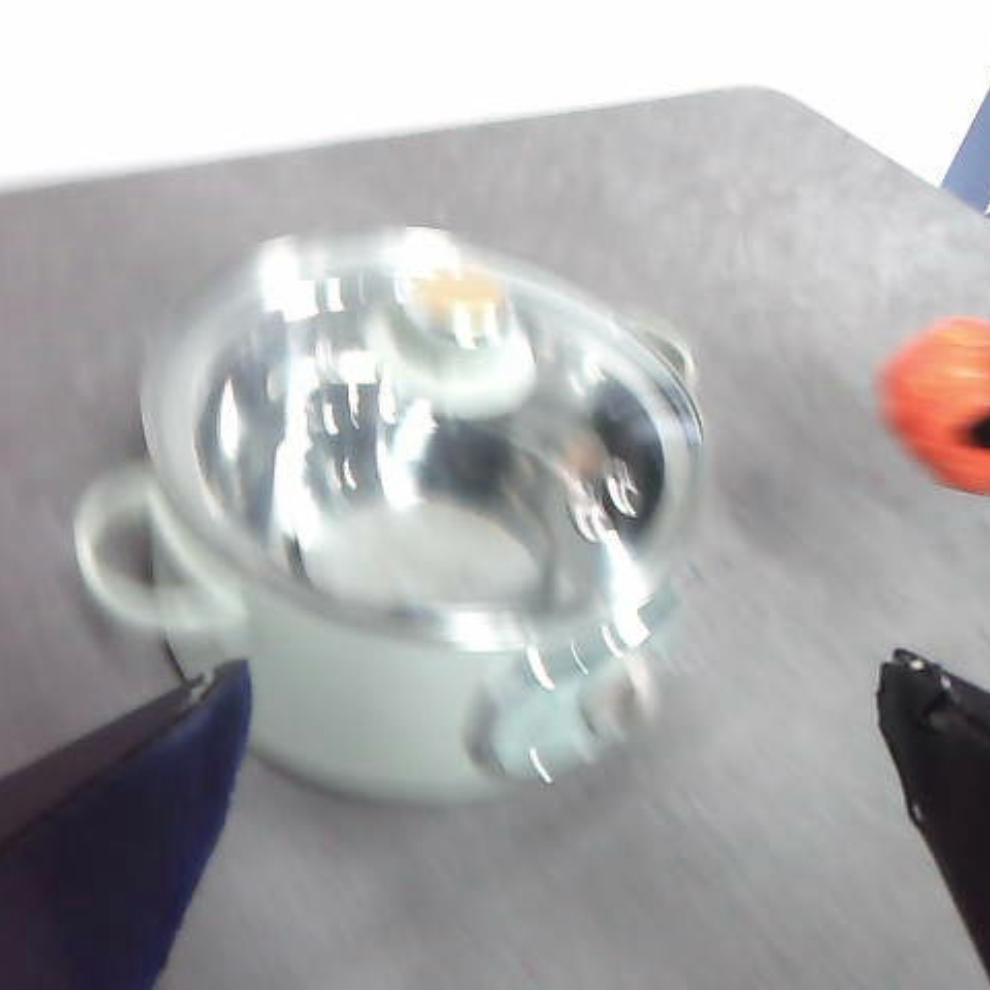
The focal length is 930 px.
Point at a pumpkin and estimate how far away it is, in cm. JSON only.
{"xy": [947, 403], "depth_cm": 42.0}
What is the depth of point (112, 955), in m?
0.098
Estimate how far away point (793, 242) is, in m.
0.875
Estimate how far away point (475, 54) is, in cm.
90.1
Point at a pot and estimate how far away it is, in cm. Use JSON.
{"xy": [392, 621], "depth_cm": 32.7}
